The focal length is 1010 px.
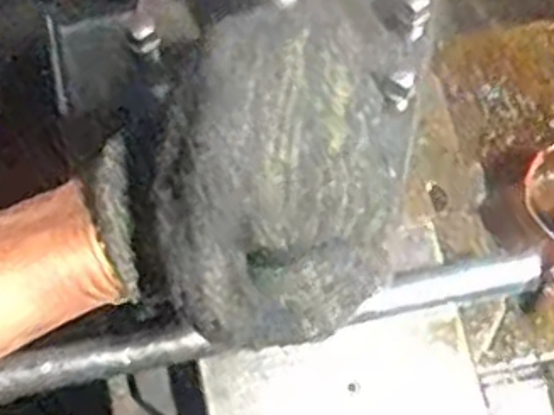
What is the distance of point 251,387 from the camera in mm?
515

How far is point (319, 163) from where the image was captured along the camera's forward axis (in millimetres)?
328

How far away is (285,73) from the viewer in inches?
13.74

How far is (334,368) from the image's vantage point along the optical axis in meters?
0.519

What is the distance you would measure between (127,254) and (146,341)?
0.146m

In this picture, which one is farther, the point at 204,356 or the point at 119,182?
the point at 204,356

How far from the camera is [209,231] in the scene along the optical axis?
1.067 feet

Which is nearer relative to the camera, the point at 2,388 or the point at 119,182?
the point at 119,182

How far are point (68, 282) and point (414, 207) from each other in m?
0.229

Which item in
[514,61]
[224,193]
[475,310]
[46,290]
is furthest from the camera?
[514,61]

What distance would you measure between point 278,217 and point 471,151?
1.051 feet

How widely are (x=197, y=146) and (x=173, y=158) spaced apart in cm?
1.4

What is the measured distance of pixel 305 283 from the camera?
0.331 m

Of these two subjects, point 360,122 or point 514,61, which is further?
point 514,61

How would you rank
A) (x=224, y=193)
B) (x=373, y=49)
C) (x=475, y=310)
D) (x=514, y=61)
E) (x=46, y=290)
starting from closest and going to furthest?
(x=224, y=193) < (x=46, y=290) < (x=373, y=49) < (x=475, y=310) < (x=514, y=61)

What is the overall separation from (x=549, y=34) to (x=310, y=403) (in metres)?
0.291

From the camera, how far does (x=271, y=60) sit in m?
0.351

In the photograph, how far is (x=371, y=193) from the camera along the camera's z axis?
326 mm

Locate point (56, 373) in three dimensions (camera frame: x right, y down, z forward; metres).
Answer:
(-0.109, 0.082, 0.500)

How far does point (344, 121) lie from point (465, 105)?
0.982ft

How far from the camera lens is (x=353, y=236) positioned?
1.082 ft

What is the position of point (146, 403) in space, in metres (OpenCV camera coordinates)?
(-0.071, 0.106, 0.546)

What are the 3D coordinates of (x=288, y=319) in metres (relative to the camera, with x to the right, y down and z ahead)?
(0.004, 0.037, 0.334)
